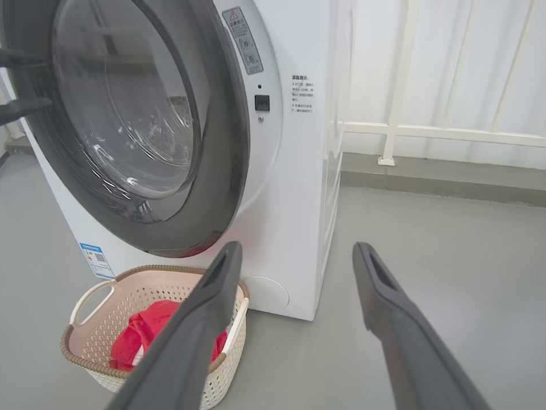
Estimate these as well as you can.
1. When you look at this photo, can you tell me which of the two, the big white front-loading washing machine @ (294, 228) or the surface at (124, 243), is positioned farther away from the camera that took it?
the surface at (124, 243)
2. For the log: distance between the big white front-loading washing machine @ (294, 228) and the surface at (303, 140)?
159 mm
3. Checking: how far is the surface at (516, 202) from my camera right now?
1089 mm
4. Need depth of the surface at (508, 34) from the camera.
1063 mm
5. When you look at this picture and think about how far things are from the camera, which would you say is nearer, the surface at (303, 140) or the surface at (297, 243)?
the surface at (303, 140)
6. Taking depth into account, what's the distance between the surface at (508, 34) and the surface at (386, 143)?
604 mm
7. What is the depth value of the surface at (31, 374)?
557 mm
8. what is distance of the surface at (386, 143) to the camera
1287 mm
